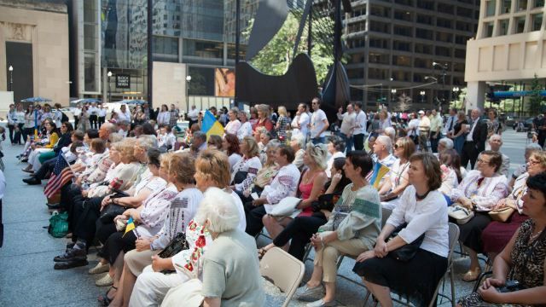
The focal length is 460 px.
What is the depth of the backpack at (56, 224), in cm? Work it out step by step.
Opposite edges: (58, 211), (58, 238)
True size ≈ 34.3 cm
Size in the image = 238 - 211 = 27 px
Distance = focal length × true size / size in the image = 460 × 34.3 / 27 = 584.4 cm
